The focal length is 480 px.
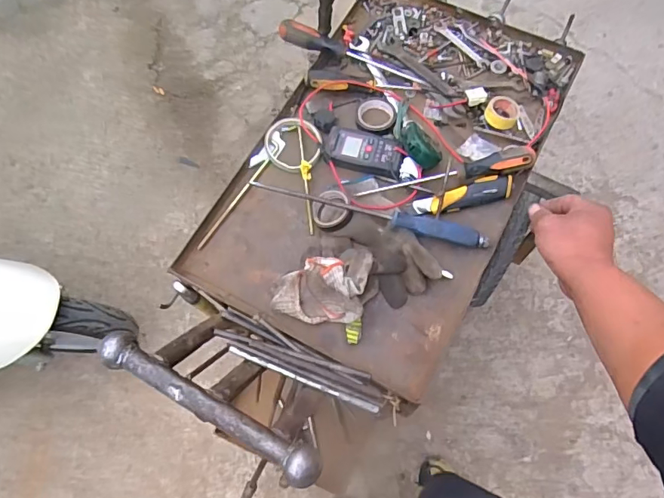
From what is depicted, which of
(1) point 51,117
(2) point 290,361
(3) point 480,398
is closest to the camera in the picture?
(2) point 290,361

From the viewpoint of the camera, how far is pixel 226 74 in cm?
177.3

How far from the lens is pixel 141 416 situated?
4.316ft

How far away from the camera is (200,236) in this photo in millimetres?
697

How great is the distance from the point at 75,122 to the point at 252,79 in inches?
23.73

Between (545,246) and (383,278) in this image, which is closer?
(545,246)

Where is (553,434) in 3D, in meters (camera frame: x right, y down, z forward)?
(0.582, 0.488, 1.224)

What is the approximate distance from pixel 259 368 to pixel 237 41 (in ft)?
5.17

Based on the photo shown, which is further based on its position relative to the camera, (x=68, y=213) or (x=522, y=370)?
(x=68, y=213)

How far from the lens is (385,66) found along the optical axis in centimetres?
78.7

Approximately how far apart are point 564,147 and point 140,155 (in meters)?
1.39

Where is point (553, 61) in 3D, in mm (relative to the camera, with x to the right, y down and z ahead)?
(365, -309, 768)

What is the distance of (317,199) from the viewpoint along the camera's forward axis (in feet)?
2.18

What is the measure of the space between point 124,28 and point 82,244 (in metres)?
0.88

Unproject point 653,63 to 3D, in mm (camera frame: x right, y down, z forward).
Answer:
(1161, -670, 1656)

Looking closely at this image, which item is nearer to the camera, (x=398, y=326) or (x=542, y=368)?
(x=398, y=326)

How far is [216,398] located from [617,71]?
1830mm

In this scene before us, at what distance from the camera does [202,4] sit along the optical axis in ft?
6.23

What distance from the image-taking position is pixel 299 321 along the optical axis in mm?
638

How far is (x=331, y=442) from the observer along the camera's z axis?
0.87 meters

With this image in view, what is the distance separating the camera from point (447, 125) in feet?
2.42

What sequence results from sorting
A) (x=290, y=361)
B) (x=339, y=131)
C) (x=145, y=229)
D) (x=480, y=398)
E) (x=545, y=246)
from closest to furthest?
(x=545, y=246), (x=290, y=361), (x=339, y=131), (x=480, y=398), (x=145, y=229)

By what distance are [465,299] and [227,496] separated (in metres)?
0.94
